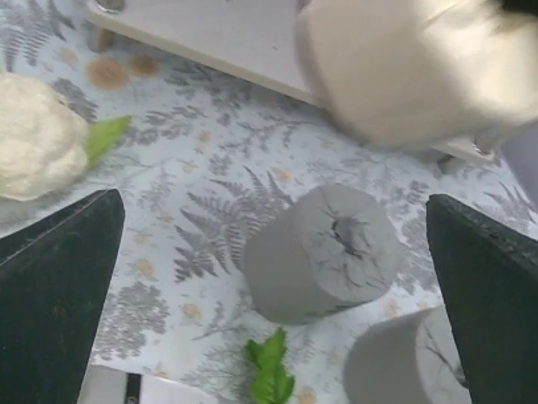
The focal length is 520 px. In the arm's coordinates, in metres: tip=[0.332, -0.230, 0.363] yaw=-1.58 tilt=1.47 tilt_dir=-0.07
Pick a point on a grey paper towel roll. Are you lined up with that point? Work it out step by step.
Grey paper towel roll: pixel (328, 257)
Going straight down, the gripper lands at: (79, 375)
Error right in the image ≈ 0.158 m
Error up in the image ≈ 0.084 m
Image right, in the arm's axes = (cos(yaw), sin(yaw)) = (cos(-1.58), sin(-1.58)) = (-0.009, -1.000)
Image up, in the arm's axes = (-sin(yaw), cos(yaw)) = (1.000, -0.009)
Move = error right × image right + error up × image up = 0.158 × (-0.009, -1.000) + 0.084 × (1.000, -0.009) = (0.083, -0.159) m
New position = tip + move = (0.332, -0.230) + (0.083, -0.159) = (0.415, -0.389) m
Length of the move = √(0.083² + (-0.159)²) = 0.179 m
Lined up (within 0.02 m)? 0.179 ≥ 0.02, so no
